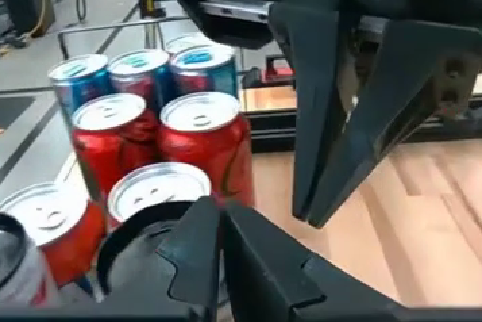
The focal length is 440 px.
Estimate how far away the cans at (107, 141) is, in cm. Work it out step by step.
Real size ≈ 6.3 cm
Edge pixels: (80, 160), (152, 110)
Size in pixels = sqrt((152 - 80)^2 + (160 - 110)^2) = 88 px
Distance = focal length * real size / size in pixels = 440 * 6.3 / 88 = 31.5 cm
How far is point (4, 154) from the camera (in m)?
2.398
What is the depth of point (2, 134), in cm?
260.9
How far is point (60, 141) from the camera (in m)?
2.431
